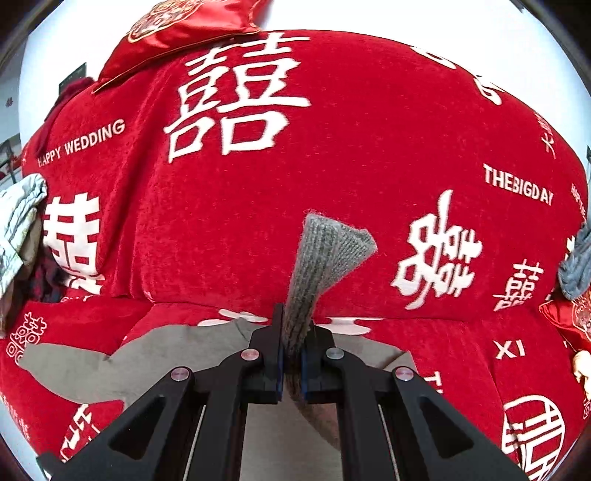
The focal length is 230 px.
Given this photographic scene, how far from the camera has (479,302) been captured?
1.210ft

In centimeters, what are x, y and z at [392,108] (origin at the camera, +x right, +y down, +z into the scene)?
(15.7, -22.0, 27.2)

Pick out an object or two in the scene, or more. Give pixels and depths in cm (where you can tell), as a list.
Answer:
- red cushion (569,318)
- red sofa cover (332,140): 29.4 cm

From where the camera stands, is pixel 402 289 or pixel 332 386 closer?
pixel 332 386

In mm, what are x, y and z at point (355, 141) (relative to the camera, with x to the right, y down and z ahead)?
(94, -161, 292)

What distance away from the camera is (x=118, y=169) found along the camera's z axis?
13.64 inches

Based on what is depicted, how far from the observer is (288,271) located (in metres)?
0.35

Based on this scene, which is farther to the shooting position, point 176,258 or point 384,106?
point 176,258

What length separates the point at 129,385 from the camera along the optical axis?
0.25m

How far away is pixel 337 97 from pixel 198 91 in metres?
0.23

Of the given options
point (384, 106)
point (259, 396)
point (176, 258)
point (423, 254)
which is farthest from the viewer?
point (176, 258)

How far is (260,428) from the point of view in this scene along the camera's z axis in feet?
0.76

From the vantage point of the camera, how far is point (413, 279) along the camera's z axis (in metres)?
0.34

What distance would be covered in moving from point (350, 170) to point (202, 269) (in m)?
0.29

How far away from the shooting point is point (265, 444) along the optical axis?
21.2 centimetres

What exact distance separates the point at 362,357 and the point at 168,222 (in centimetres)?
39.8

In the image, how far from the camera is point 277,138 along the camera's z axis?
0.30 m

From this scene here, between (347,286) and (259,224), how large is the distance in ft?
0.55
